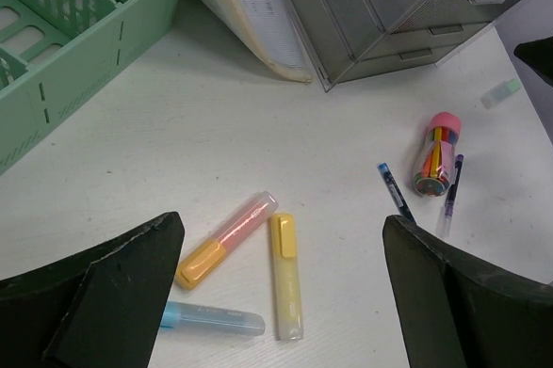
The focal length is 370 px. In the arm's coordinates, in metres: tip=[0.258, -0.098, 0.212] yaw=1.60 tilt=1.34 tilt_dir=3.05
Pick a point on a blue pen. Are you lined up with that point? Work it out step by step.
Blue pen: at (179, 313)
Where the gripper would land if lowered vertically: (176, 286)
Offset right in the image ≈ 0.001 m
Offset up in the image ≈ -0.022 m
Image right, in the arm's axes = (cos(yaw), sin(yaw)) = (cos(1.60), sin(1.60)) = (-0.029, 1.000)
Image up, in the arm's axes = (-sin(yaw), cos(yaw)) = (-1.000, -0.029)
Move = offset right · image right + offset up · image up = 0.001 · (-0.029, 1.000) + (-0.022) · (-1.000, -0.029) = (0.022, 0.002) m
Goal = tip + move = (0.258, -0.098) + (0.022, 0.002) = (0.280, -0.096) m
Length of the move = √(0.022² + 0.002²) = 0.022 m
Lined up (within 0.02 m)? 0.022 ≥ 0.02, so no
